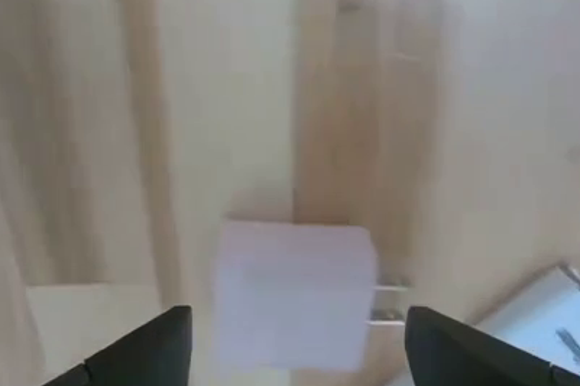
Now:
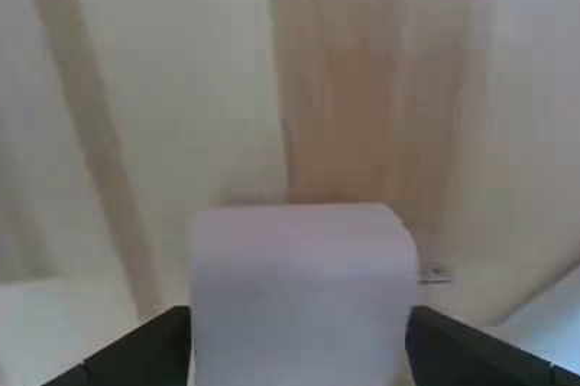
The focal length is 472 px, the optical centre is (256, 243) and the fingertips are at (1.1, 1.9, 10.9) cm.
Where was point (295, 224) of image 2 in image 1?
[298, 243]
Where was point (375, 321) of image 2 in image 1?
[346, 327]
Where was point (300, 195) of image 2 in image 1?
[302, 217]
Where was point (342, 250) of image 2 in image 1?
[331, 266]
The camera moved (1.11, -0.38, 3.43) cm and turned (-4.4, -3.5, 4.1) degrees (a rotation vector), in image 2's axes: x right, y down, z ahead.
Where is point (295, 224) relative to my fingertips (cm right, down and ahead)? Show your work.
In image 1: (298, 243)
Lens distortion: small
With the camera's turn undone = (298, 243) rotated by (4.4, 3.5, -4.1) degrees = (326, 202)
Disparity in x = 326 - 295 = 31 px
Pixels from centre = 326 - 256 = 70 px
Depth = (focal length * move right - pixels from centre * move ahead) / disparity = (472 * 1.11 - 70 * 3.43) / 31 = (523.92 - 240.1) / 31 = 283.82 / 31 = 9.2 cm
Right of the camera = (x - centre x) * depth / focal length = (295 - 256) * 9.2 / 472 = 0.8 cm
Down from the camera = (y - centre y) * depth / focal length = (224 - 243) * 9.2 / 472 = -0.4 cm
From the fingertips = (right, down, depth) - fingertips = (0.8, -0.4, 9.2) - (1.1, 1.9, 10.9) = (-0.3, -2.3, -1.7) cm
Would the fingertips close on that exact spot? no
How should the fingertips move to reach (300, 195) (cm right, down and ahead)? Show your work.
In image 1: (302, 217)
Lens distortion: small
With the camera's turn undone = (302, 217) rotated by (4.4, 3.5, -4.1) degrees = (328, 176)
Disparity in x = 328 - 300 = 28 px
Pixels from centre = 328 - 256 = 72 px
Depth = (focal length * move right - pixels from centre * move ahead) / disparity = (472 * 1.11 - 72 * 3.43) / 28 = (523.92 - 246.96) / 28 = 276.96 / 28 = 9.9 cm
Right of the camera = (x - centre x) * depth / focal length = (300 - 256) * 9.9 / 472 = 0.9 cm
Down from the camera = (y - centre y) * depth / focal length = (195 - 243) * 9.9 / 472 = -1.0 cm
From the fingertips = (right, down, depth) - fingertips = (0.9, -1.0, 9.9) - (1.1, 1.9, 10.9) = (-0.2, -2.9, -1.0) cm
Would the fingertips close on that exact spot? no
